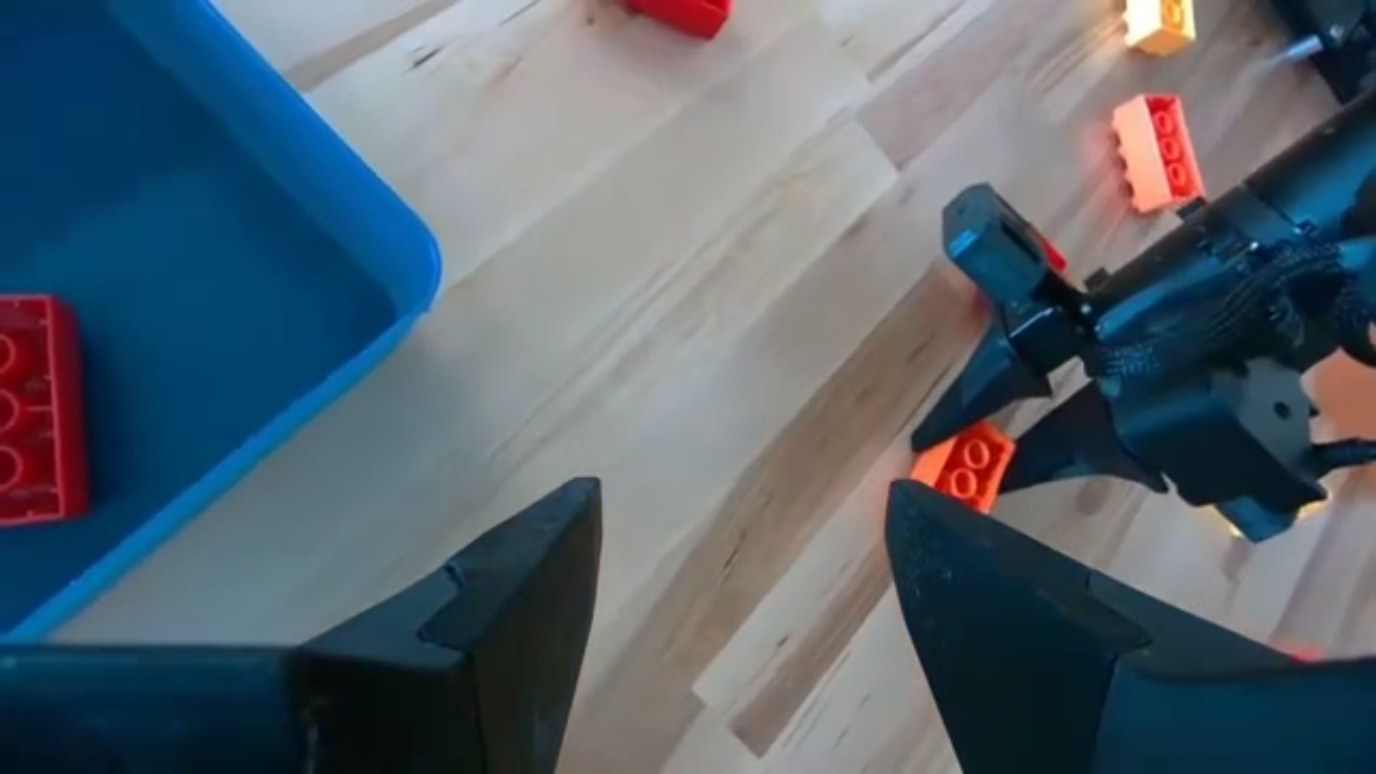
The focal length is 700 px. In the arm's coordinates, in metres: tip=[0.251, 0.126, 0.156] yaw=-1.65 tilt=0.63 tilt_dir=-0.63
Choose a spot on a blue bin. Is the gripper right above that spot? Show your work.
Blue bin: pixel (196, 282)
Spot straight below the gripper: (561, 518)
Offset right in the picture ≈ -0.128 m
Offset up in the picture ≈ 0.079 m
Picture right, in the arm's axes = (cos(yaw), sin(yaw)) = (cos(-1.65), sin(-1.65)) = (-0.079, -0.997)
Picture up, in the arm's axes = (-sin(yaw), cos(yaw)) = (0.997, -0.079)
Move = offset right × picture right + offset up × picture up = -0.128 × (-0.079, -0.997) + 0.079 × (0.997, -0.079) = (0.089, 0.121) m
Target = tip + move = (0.251, 0.126) + (0.089, 0.121) = (0.340, 0.247) m
Distance to move = √(0.089² + 0.121²) = 0.150 m
Lined up (within 0.02 m)? 0.150 ≥ 0.02, so no
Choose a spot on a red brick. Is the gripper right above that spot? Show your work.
Red brick: pixel (37, 409)
Spot straight below the gripper: (561, 518)
Offset right in the picture ≈ -0.156 m
Offset up in the picture ≈ 0.031 m
Picture right, in the arm's axes = (cos(yaw), sin(yaw)) = (cos(-1.65), sin(-1.65)) = (-0.079, -0.997)
Picture up, in the arm's axes = (-sin(yaw), cos(yaw)) = (0.997, -0.079)
Move = offset right × picture right + offset up × picture up = -0.156 × (-0.079, -0.997) + 0.031 × (0.997, -0.079) = (0.043, 0.153) m
Target = tip + move = (0.251, 0.126) + (0.043, 0.153) = (0.294, 0.279) m
Distance to move = √(0.043² + 0.153²) = 0.159 m
Lined up (within 0.02 m)? 0.159 ≥ 0.02, so no
